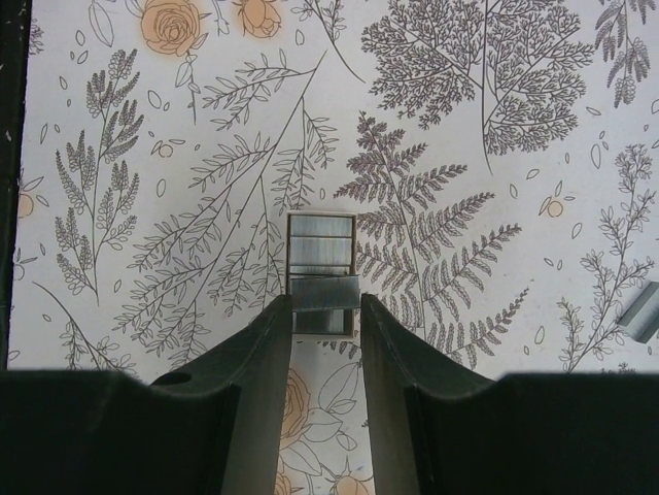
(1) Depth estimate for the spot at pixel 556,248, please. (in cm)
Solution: 18.6
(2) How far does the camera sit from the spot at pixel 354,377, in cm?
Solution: 18.2
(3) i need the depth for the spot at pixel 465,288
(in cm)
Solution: 18.4
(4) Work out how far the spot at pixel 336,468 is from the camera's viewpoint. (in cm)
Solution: 18.1
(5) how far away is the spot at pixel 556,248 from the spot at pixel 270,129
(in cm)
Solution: 14.2
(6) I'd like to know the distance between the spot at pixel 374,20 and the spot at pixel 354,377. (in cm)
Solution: 16.3
